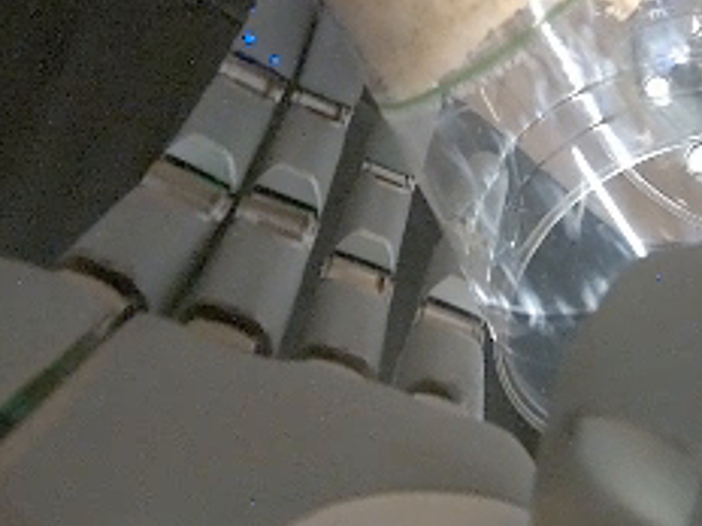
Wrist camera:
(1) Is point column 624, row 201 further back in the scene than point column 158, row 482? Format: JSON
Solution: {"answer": true}
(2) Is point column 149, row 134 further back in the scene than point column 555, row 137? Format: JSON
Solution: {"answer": true}
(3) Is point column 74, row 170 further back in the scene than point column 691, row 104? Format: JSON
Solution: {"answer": true}
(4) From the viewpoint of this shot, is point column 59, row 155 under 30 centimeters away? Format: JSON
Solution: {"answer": false}
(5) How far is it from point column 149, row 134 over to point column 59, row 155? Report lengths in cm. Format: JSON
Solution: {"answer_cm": 6.6}
